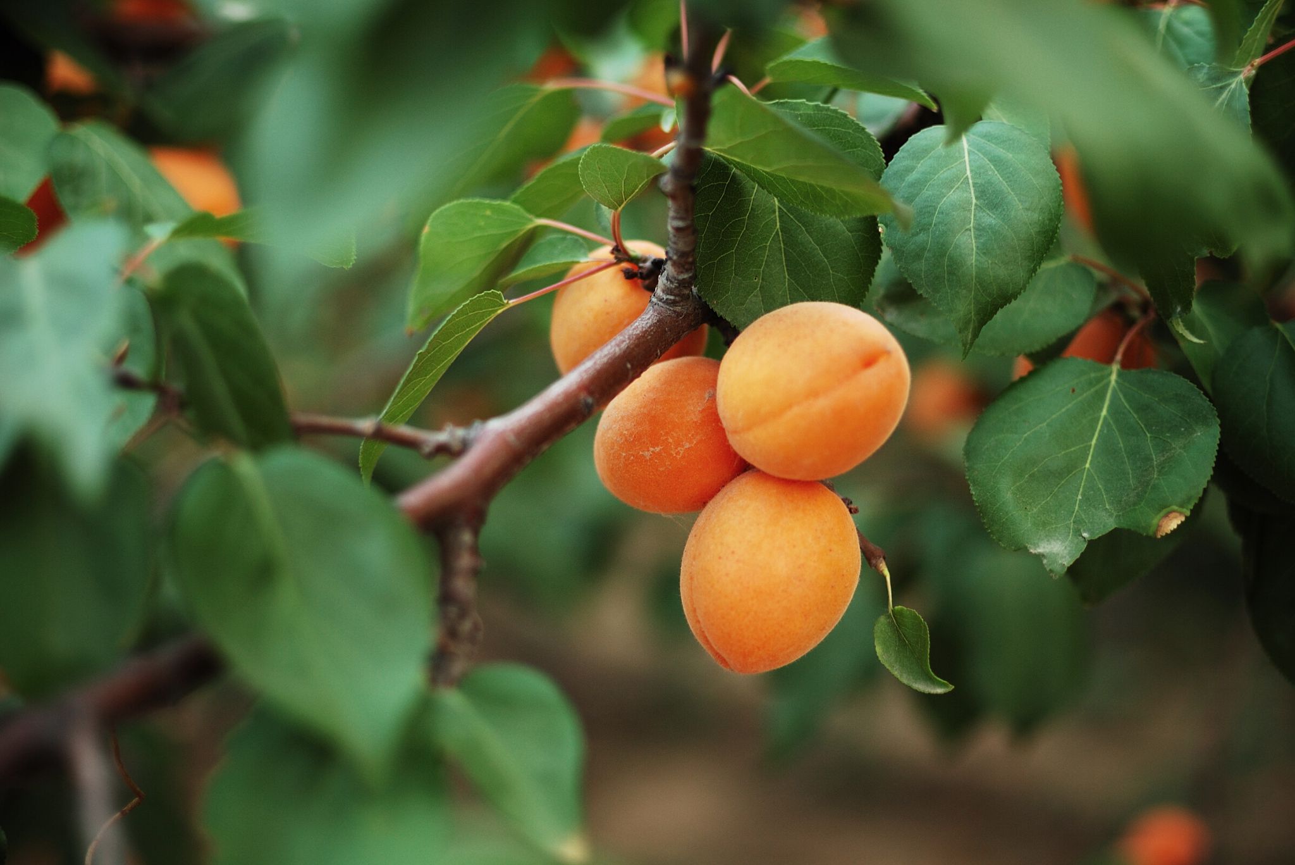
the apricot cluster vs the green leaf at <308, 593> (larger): The apricot cluster.
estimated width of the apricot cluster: 7 cm.
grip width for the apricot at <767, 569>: 4 cm.
